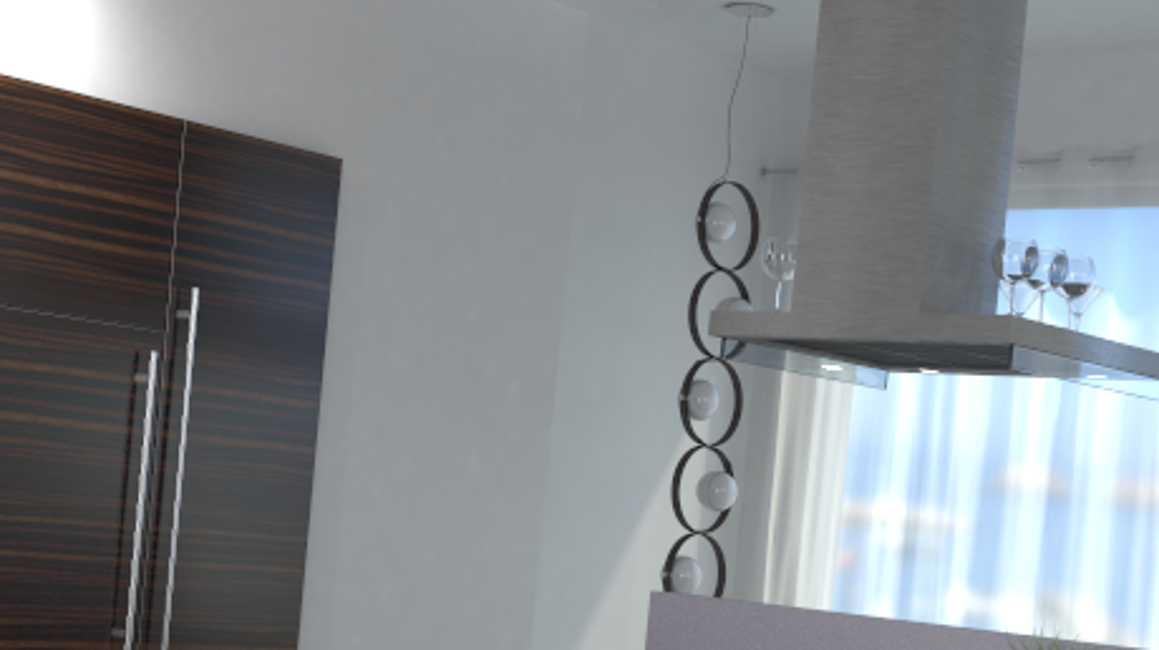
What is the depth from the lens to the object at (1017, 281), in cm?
588.0
